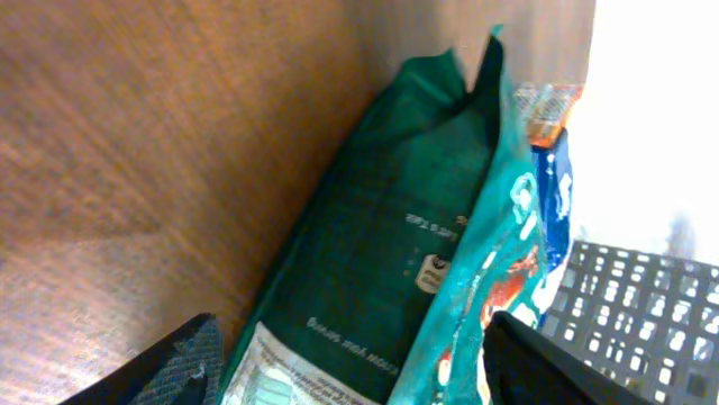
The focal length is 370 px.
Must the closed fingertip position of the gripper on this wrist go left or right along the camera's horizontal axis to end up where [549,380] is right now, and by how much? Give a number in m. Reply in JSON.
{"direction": "right", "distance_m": 0.036}

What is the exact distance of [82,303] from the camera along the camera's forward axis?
0.09 meters

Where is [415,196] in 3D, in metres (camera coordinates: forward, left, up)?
(0.122, -0.018, 0.002)

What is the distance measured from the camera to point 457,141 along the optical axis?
0.424ft

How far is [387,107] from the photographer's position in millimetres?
155

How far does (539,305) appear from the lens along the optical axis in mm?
249

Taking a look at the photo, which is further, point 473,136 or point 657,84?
point 657,84

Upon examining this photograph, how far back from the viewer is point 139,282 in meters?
0.10

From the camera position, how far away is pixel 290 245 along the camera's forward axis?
0.15m

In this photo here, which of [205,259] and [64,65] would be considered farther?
[205,259]

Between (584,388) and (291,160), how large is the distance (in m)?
0.11

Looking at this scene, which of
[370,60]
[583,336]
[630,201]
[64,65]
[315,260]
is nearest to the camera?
[64,65]

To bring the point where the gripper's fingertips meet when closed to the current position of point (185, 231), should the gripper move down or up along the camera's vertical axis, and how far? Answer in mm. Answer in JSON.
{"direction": "up", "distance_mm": 25}

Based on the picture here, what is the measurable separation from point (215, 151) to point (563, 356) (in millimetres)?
105

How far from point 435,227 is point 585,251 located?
0.47 meters

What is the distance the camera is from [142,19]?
0.291ft

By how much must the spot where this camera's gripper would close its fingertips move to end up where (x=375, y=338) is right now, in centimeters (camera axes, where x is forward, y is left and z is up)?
(1.3, -0.6, -0.6)

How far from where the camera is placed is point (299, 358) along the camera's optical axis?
11.3cm

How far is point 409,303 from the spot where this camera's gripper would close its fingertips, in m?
0.02

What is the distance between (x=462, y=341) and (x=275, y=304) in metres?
0.07

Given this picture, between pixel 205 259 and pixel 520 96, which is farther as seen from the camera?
pixel 520 96

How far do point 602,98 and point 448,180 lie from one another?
532mm

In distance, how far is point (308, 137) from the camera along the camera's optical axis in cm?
14.0

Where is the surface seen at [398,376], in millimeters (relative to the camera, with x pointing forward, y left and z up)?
(104, -11, -49)

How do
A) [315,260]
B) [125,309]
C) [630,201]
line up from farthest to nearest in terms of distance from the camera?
[630,201] → [315,260] → [125,309]

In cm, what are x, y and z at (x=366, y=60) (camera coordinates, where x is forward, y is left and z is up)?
(15.4, -0.3, 6.1)

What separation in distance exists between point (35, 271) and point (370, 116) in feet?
0.40
